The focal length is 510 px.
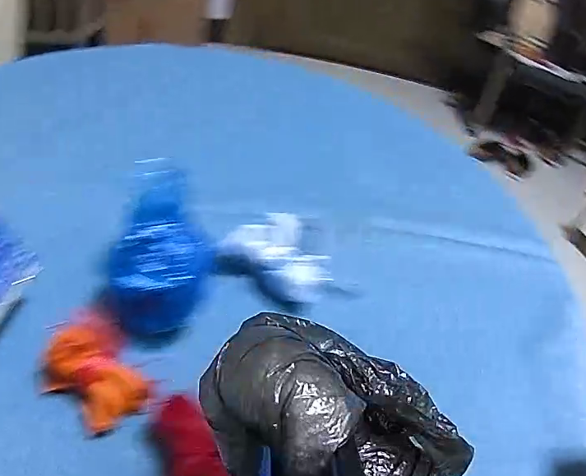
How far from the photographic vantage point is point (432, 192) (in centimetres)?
53.7

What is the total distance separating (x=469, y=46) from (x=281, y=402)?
9.429 ft

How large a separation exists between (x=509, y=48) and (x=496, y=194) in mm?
1762

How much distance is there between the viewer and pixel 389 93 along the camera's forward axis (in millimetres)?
2433

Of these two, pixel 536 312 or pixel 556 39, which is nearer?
pixel 536 312

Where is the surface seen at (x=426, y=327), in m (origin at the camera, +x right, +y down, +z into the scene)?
(0.103, 0.067, 0.375)

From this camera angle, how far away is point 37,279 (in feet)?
1.11

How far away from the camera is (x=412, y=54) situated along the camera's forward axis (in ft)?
8.64

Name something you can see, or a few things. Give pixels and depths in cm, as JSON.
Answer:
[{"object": "round blue table", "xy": [375, 145], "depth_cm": 59.4}, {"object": "crumpled black plastic bag", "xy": [334, 408], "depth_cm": 11.6}]

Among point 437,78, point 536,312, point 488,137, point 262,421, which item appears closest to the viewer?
point 262,421

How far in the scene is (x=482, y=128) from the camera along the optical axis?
231.8cm

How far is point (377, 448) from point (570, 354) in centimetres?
34.6

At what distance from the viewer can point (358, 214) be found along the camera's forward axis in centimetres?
47.3

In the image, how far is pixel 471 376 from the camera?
1.132 ft

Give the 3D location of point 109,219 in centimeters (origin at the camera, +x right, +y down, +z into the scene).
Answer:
(-15.2, -1.9, 40.3)

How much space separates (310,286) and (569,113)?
8.541 ft

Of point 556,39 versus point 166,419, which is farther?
point 556,39

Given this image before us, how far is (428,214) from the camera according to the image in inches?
19.71
